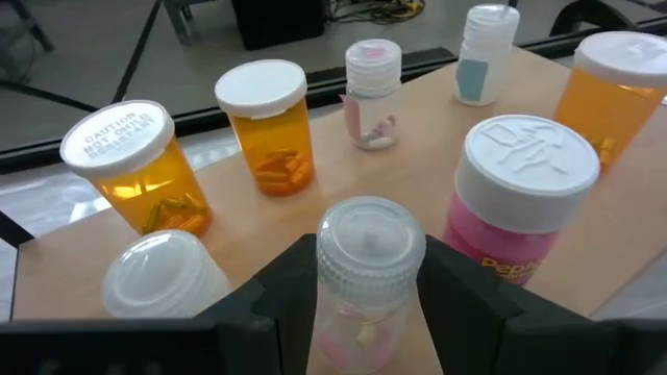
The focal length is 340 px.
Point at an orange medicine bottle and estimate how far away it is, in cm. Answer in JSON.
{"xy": [261, 89], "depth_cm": 16.1}
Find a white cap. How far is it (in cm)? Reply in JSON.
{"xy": [528, 165], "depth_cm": 9.8}
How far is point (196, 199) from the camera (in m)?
0.18
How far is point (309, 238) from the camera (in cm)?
10.3
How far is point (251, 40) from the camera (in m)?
2.37
